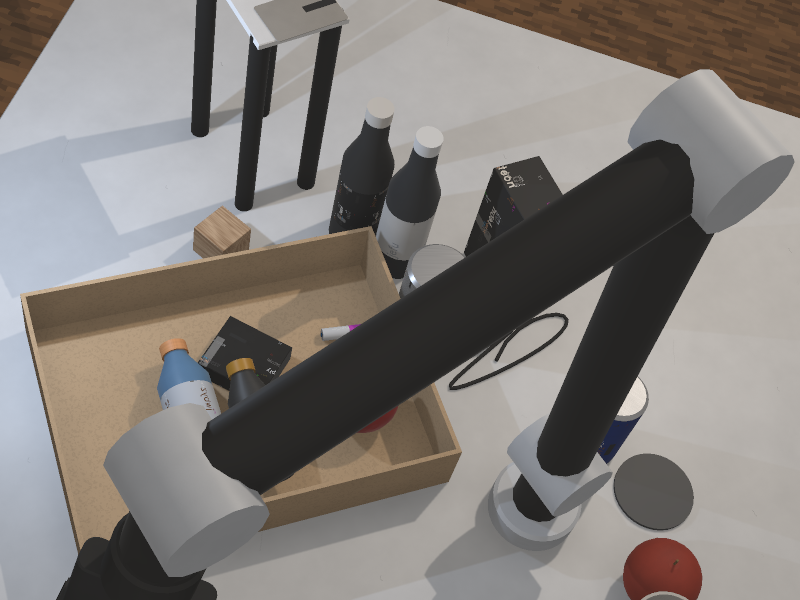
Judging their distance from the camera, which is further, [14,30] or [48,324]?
[14,30]

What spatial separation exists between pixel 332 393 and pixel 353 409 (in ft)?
0.056

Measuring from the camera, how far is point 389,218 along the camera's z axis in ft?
4.874

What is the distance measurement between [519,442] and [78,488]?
18.15 inches

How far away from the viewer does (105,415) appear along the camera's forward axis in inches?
55.39

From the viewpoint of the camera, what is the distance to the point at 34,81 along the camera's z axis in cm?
164.2

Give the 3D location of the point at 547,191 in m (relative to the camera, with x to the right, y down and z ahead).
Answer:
(0.165, -0.122, 1.459)

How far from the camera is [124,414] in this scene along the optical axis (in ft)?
4.630

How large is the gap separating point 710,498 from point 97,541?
2.634 feet

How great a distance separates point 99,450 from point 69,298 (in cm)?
17.0

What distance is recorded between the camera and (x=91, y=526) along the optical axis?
1.337 m

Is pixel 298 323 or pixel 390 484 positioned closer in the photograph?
pixel 390 484

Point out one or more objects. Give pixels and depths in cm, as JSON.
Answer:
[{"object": "block", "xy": [221, 234], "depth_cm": 150.6}, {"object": "coaster", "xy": [653, 491], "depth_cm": 146.4}]

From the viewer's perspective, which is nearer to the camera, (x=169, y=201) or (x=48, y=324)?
(x=48, y=324)

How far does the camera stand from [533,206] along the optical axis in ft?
4.738

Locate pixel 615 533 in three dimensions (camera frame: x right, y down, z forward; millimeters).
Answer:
(237, 257, 1433)

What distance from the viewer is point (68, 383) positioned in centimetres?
142.0

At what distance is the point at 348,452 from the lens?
1.430 m
